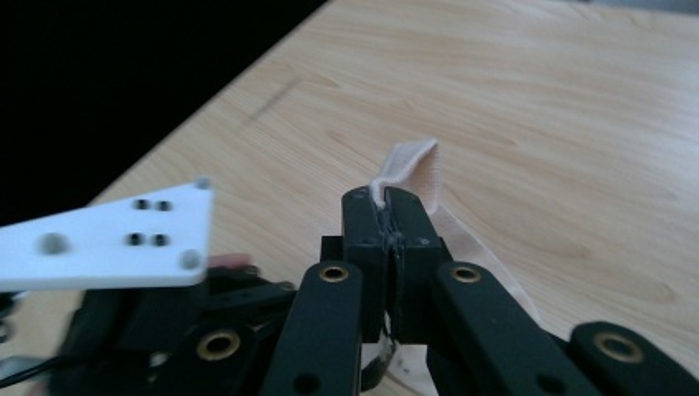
1. Distance from camera to the spot at (623, 304): does it exceed 40 cm?
A) No
B) Yes
A)
2. Distance from camera to the spot at (370, 177): does it exceed 10 cm?
A) No
B) Yes
B)
3. Distance from camera to the spot at (42, 339): does it exceed 37 cm?
A) No
B) Yes
A)
4. Distance from camera to the spot at (586, 109): does it exceed 40 cm?
A) Yes
B) No
B)
5. Distance from camera to the spot at (576, 78): does it exceed 40 cm?
A) Yes
B) No
B)
6. Distance from camera to the spot at (696, 119): does it exceed 50 cm?
A) No
B) Yes
A)
7. Estimate how far the spot at (696, 119) lies from the spot at (42, 339) in the physical scene.
A) 47.4 cm
B) 73.2 cm
C) 30.7 cm
A)
8. Tell me if the spot at (310, 60) is nearer to the camera than 20 cm.
A) Yes
B) No
B)
